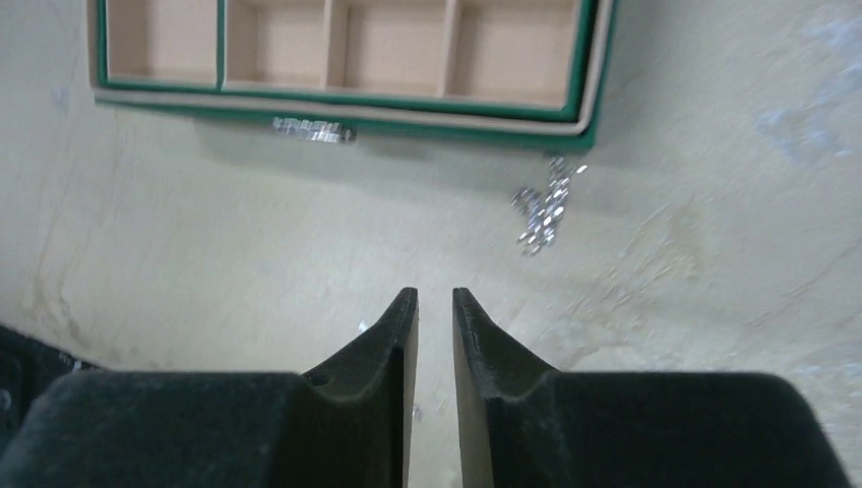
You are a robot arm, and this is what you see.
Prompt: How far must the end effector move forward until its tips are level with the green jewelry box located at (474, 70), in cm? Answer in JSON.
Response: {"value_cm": 7.9}

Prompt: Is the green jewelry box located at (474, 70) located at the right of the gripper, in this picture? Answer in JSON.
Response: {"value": true}

